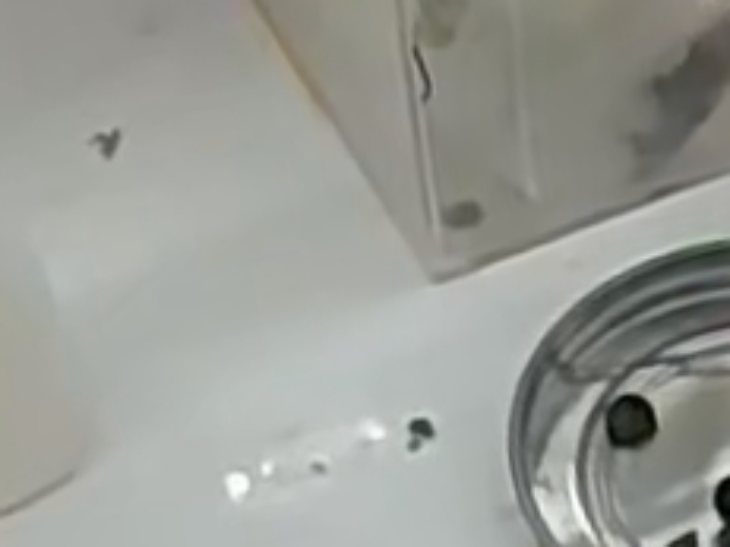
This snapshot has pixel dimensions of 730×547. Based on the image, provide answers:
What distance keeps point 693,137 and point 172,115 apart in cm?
9.7

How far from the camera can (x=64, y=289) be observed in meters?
0.370

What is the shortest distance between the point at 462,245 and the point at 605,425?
0.047 m

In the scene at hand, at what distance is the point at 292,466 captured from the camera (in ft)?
1.108

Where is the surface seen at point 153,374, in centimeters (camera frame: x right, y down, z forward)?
(-3.5, 1.7, 35.6)

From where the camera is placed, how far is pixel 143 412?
350 mm

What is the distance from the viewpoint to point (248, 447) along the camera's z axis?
13.46 inches

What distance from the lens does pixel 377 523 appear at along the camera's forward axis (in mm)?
328

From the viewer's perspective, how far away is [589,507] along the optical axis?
32.4cm

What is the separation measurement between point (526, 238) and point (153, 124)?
77 millimetres

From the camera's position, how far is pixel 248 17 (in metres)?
0.412

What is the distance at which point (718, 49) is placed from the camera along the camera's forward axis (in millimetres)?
353

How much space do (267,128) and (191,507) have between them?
0.085m

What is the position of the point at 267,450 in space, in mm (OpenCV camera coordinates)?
(-15, 28, 341)

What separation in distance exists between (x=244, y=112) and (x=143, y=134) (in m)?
0.019

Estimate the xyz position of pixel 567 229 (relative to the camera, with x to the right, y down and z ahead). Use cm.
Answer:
(3.5, -0.8, 36.7)

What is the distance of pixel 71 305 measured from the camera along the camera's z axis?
36.6 centimetres
